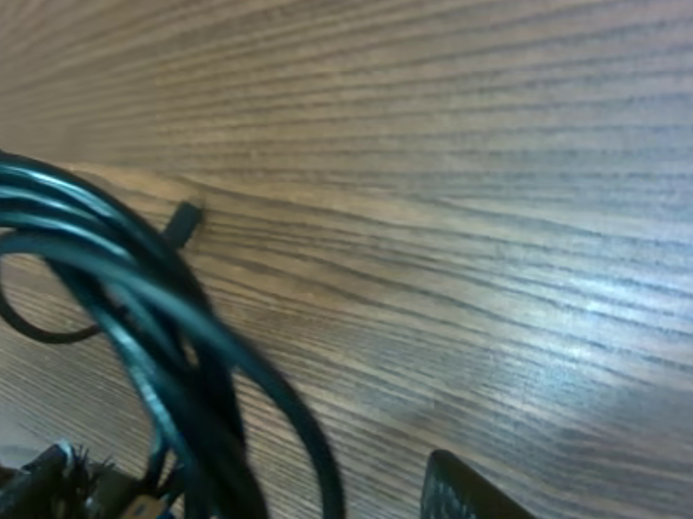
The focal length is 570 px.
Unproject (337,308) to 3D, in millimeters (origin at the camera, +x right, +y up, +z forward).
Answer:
(-4, -20, 237)

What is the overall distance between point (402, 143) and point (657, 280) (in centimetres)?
10.3

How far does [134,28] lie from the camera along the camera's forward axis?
12.70 inches

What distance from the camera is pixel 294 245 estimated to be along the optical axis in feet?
0.825

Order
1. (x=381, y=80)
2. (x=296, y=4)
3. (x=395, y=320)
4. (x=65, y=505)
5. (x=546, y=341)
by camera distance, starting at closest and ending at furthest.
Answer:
(x=65, y=505), (x=546, y=341), (x=395, y=320), (x=381, y=80), (x=296, y=4)

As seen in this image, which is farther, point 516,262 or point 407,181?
point 407,181

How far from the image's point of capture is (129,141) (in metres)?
0.308

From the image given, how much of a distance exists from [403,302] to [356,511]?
83 millimetres

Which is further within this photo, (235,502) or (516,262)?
(516,262)

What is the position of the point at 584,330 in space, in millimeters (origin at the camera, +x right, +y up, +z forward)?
(78, -24, 199)

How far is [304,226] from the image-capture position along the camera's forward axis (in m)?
0.251

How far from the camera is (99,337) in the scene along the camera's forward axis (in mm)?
293

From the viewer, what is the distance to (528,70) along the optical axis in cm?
22.2

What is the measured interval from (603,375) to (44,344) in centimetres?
28.5

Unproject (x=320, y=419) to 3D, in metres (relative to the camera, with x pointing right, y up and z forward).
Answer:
(-0.011, -0.066, 0.232)

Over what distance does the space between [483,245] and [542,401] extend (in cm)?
5.8

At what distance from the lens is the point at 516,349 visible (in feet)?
0.679

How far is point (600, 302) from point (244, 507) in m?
0.142

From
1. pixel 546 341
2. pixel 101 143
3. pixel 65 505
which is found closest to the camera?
pixel 65 505

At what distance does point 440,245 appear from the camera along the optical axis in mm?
224

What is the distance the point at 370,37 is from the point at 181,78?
0.110m

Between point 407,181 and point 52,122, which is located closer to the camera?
point 407,181

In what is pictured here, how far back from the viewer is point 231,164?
27.4cm
